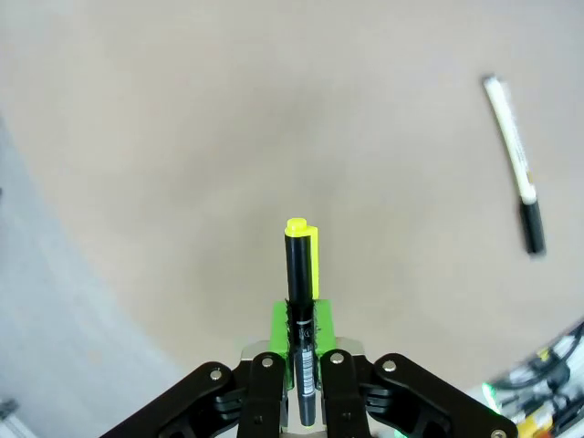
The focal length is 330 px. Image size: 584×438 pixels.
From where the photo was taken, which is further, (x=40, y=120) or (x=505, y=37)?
(x=40, y=120)

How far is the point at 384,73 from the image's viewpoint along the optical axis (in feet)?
0.57

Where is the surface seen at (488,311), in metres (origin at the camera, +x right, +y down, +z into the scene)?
(0.161, 0.073, 0.228)

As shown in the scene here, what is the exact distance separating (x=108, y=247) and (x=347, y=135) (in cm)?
19.3

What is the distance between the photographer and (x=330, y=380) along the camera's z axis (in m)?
0.09

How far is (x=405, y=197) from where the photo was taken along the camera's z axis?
20.1 centimetres

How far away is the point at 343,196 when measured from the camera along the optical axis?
0.20 meters

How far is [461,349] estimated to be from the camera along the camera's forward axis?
0.794 feet

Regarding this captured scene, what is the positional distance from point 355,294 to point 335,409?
0.502 feet

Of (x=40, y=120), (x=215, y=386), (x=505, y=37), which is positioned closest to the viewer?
(x=215, y=386)

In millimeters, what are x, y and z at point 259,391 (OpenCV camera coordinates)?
(-9, 49, 87)

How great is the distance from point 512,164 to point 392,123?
92mm

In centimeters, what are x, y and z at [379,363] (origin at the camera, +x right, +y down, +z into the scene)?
(2.9, 4.6, 9.9)

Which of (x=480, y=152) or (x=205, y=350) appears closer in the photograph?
(x=480, y=152)

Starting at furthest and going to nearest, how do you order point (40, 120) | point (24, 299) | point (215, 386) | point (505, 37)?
point (24, 299) > point (40, 120) > point (505, 37) > point (215, 386)

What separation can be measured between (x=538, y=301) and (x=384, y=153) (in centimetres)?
19.6

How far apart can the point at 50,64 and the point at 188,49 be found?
118 millimetres

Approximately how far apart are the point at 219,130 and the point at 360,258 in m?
0.12

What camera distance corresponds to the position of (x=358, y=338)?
0.24 m

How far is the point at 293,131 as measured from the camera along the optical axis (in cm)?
19.1

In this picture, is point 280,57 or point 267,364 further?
point 280,57

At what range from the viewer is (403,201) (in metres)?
0.20

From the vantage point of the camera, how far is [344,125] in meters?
0.19
